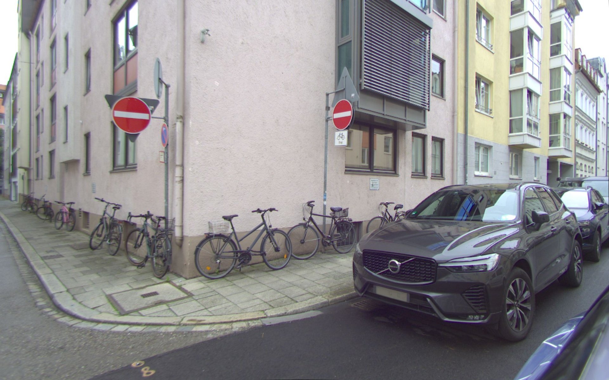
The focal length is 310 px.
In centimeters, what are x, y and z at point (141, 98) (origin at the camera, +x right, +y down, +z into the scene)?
(-271, -145, 537)

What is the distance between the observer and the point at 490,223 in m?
3.76

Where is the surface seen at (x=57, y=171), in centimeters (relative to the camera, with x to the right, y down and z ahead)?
(-1100, -64, 1428)

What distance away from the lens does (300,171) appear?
6.77m

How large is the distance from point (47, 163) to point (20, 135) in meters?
8.76

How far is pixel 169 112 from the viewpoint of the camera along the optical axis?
5802 millimetres

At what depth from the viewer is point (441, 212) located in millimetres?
5663

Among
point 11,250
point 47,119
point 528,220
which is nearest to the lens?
point 528,220

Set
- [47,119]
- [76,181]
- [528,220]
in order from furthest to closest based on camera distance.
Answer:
1. [47,119]
2. [76,181]
3. [528,220]

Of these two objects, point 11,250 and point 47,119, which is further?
point 47,119

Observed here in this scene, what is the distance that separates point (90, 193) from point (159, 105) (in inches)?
235

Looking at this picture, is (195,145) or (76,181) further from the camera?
(76,181)

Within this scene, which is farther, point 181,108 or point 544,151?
point 544,151

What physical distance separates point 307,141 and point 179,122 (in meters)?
2.70

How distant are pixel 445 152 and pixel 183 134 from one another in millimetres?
8985

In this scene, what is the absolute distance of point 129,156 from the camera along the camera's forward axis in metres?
7.86

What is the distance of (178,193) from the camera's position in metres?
5.35

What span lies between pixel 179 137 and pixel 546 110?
21540 millimetres

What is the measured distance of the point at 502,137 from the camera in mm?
14133

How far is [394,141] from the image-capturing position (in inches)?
361

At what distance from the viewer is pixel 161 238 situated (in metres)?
5.51

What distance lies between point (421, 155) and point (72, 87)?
30.6ft

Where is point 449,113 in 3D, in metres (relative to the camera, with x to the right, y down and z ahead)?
(5.25, -2.47, 11.05)
